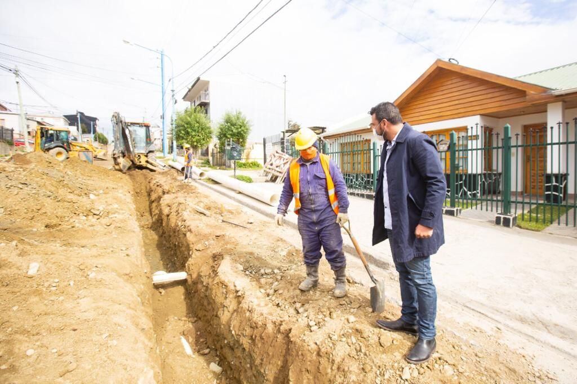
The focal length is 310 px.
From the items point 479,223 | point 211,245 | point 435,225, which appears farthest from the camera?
point 479,223

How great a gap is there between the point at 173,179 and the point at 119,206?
591cm

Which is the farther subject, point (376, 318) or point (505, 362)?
point (376, 318)

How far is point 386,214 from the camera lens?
251 cm

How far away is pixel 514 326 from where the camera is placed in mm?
2932

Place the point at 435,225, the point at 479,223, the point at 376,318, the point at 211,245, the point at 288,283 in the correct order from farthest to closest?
the point at 479,223, the point at 211,245, the point at 288,283, the point at 376,318, the point at 435,225

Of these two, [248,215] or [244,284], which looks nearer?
[244,284]

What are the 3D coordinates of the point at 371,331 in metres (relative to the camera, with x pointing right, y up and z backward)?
(0.68, -1.14, -2.54)

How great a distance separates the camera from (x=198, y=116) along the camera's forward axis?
29.3m

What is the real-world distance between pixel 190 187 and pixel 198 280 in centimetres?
736

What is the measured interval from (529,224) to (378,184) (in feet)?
18.4

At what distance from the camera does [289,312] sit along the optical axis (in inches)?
124

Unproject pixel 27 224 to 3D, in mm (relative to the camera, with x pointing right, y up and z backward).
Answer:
(-4868, -614, -5812)

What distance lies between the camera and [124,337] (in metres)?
2.99

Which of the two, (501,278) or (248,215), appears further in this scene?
(248,215)

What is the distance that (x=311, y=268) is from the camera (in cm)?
346

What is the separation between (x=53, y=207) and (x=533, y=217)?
1060 centimetres

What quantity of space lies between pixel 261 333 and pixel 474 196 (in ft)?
32.9

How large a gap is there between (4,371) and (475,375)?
11.0ft

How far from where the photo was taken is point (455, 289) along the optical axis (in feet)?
12.0

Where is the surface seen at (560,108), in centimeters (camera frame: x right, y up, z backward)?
(735, 225, -843)

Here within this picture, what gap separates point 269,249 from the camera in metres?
5.04

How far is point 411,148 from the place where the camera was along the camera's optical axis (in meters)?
2.29
